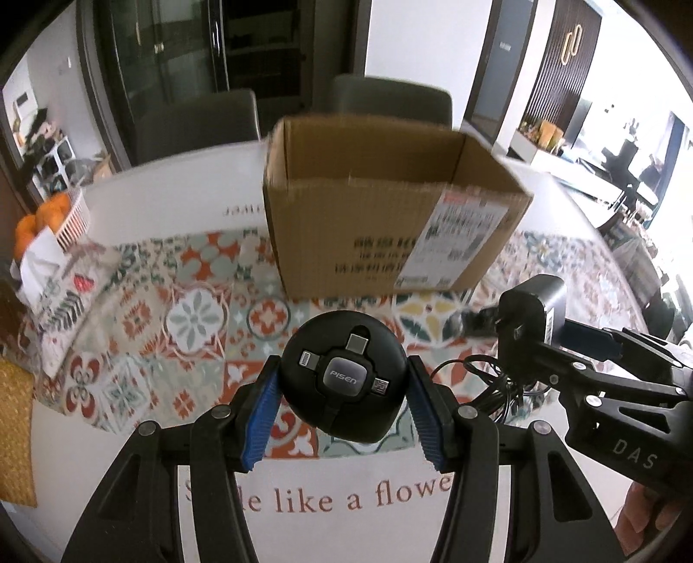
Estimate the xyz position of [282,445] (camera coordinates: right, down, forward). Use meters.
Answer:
(-0.057, 0.142, 0.218)

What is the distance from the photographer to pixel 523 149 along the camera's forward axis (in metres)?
1.810

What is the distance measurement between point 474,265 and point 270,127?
2.439 m

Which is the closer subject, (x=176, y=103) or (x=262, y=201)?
(x=262, y=201)

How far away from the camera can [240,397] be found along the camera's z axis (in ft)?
0.287

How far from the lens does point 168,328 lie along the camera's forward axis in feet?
0.886

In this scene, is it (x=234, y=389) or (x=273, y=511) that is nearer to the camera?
(x=273, y=511)

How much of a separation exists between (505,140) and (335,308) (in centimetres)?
297.0

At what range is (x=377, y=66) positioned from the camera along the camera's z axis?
0.942 meters

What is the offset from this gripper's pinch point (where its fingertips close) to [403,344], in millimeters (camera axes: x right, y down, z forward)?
(65, 20, 149)

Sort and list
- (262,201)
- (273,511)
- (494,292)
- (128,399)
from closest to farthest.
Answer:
(273,511) < (128,399) < (494,292) < (262,201)

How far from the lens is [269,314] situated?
29.0cm

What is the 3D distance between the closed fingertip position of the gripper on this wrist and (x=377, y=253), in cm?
13.4

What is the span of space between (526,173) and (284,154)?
25.50 inches

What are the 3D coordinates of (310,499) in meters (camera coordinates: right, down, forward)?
(-0.031, 0.188, 0.191)

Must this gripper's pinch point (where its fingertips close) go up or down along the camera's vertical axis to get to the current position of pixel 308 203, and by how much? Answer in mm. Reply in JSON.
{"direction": "up", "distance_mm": 101}

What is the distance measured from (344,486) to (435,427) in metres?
0.187

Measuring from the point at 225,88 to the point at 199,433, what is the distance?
1605 mm

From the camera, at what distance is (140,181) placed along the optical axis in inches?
17.34

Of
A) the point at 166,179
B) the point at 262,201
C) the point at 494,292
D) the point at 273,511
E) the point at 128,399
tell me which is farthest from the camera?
the point at 166,179

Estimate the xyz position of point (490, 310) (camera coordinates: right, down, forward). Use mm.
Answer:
(165, 18, 266)

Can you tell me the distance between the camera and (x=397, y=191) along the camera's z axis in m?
0.181

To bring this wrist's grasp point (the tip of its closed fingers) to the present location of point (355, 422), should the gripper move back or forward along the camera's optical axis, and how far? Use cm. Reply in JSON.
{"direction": "back", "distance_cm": 3.1}

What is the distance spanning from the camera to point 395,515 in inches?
7.25

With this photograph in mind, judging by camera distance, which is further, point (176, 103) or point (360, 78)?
point (360, 78)

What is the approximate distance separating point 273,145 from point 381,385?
0.218m

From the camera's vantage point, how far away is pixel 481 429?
0.066 meters
